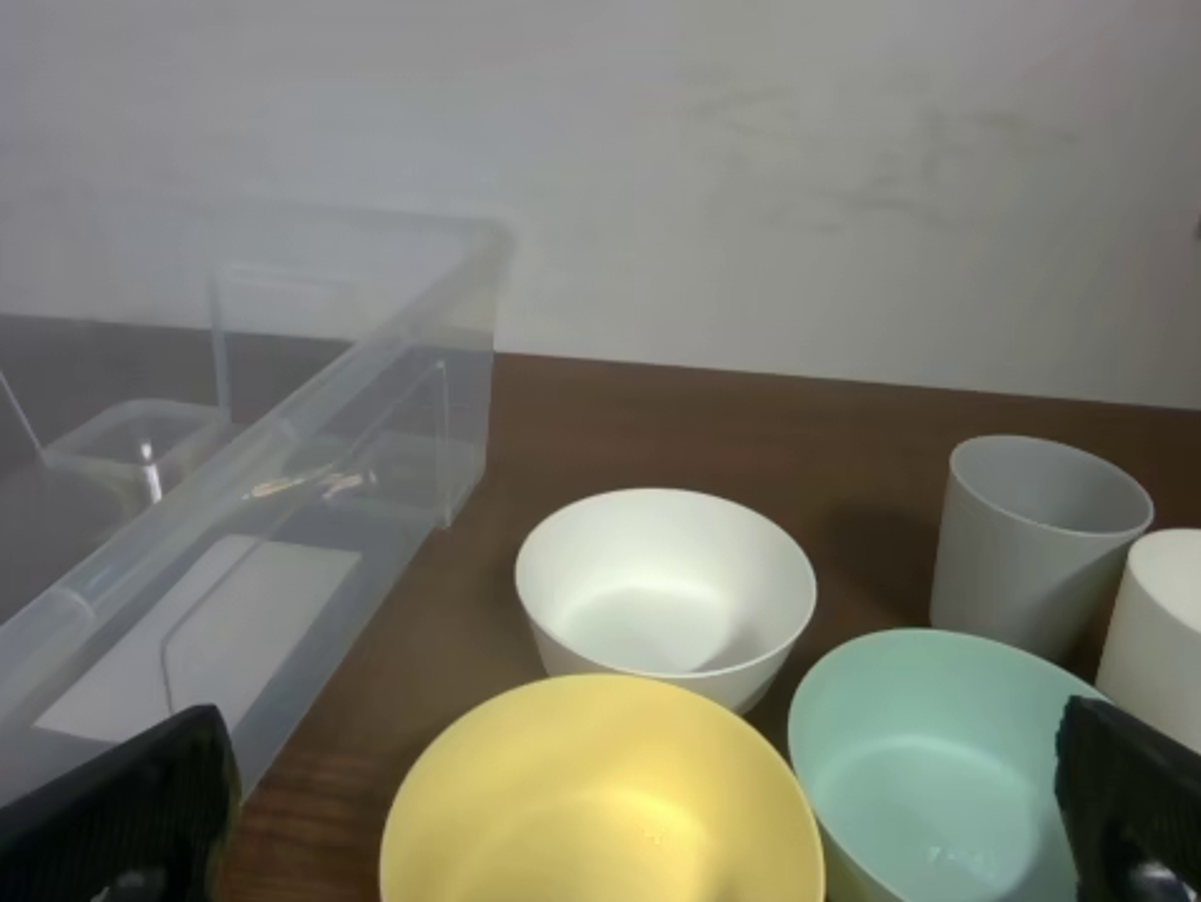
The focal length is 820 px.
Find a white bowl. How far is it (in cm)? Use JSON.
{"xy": [665, 580], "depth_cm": 38.0}
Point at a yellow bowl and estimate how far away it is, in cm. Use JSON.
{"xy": [597, 794], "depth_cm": 27.9}
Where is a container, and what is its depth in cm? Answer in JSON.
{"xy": [162, 381], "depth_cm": 50.2}
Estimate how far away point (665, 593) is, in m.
0.378
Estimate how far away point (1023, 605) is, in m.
0.318
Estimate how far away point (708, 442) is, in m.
0.520
